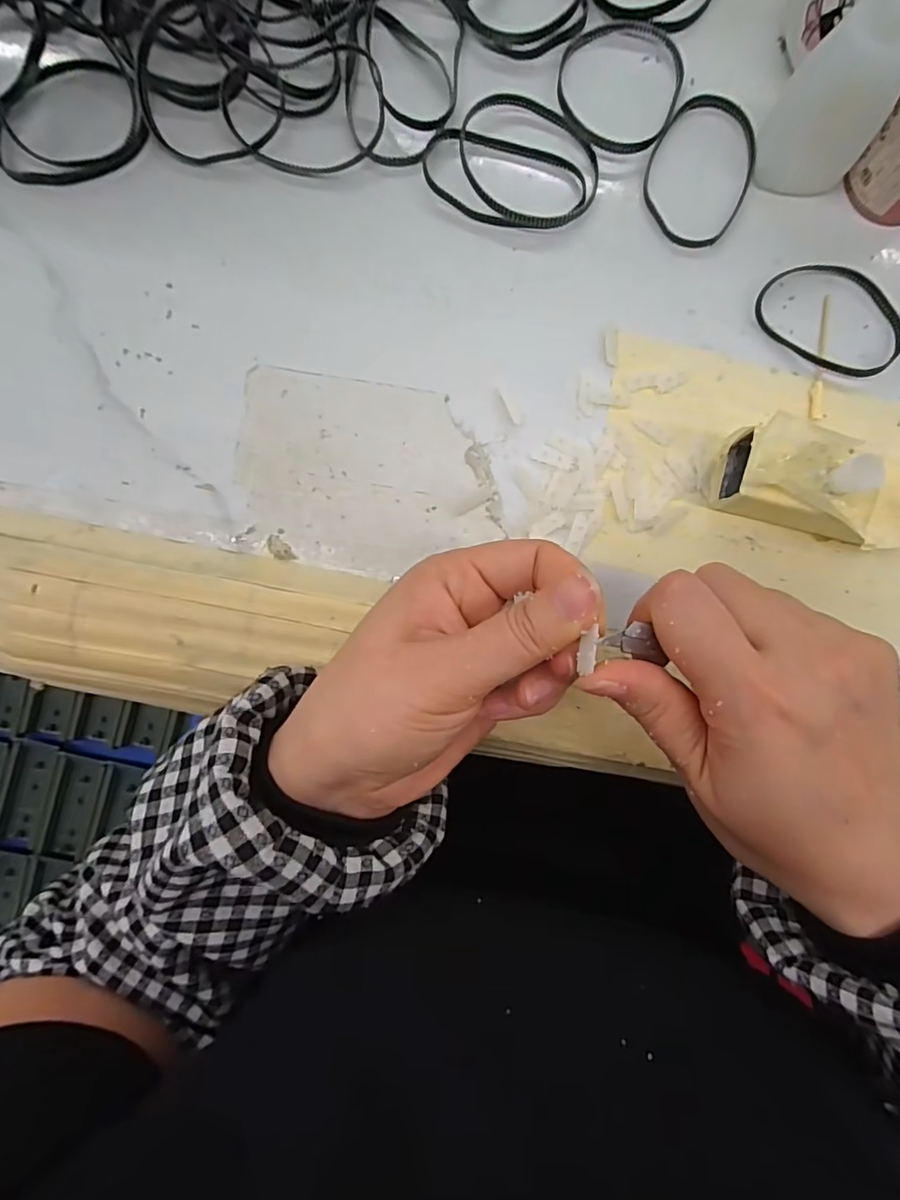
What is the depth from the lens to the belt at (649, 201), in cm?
24.9
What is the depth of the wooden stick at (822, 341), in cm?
25.3
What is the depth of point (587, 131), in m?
0.243
